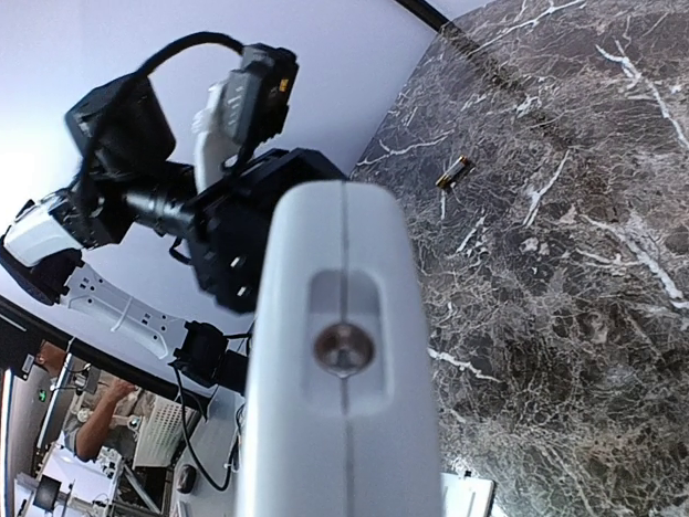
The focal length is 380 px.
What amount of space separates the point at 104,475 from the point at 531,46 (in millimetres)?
4501

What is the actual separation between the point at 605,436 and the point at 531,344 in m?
0.079

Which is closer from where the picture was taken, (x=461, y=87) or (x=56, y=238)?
(x=56, y=238)

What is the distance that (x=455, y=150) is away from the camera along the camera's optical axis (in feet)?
1.325

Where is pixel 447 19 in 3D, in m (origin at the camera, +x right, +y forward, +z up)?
(0.222, 0.675, 0.506)

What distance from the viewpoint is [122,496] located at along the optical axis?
2757mm

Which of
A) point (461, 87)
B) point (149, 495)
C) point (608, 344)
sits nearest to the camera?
point (608, 344)

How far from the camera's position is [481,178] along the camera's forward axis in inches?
13.30

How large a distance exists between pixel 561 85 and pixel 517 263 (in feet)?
0.586

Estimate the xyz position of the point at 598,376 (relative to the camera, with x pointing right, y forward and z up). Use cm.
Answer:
(13.4, 16.2, -6.1)

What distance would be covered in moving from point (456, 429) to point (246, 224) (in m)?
0.186

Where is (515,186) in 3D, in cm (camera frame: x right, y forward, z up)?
(14.2, 28.9, 6.0)

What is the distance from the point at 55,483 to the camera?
7.190 ft

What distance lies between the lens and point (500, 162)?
0.320m

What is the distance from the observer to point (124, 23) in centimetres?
54.5

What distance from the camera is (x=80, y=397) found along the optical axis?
85.9cm

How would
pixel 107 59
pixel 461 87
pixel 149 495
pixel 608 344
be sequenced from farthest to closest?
pixel 149 495 → pixel 107 59 → pixel 461 87 → pixel 608 344

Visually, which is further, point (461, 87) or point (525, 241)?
point (461, 87)

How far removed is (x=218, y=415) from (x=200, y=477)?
0.450 feet

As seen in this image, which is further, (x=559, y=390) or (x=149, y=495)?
(x=149, y=495)

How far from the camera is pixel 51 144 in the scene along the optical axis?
0.573 meters

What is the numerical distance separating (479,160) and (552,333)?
0.674 feet

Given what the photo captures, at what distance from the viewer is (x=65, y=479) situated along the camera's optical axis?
7.722ft
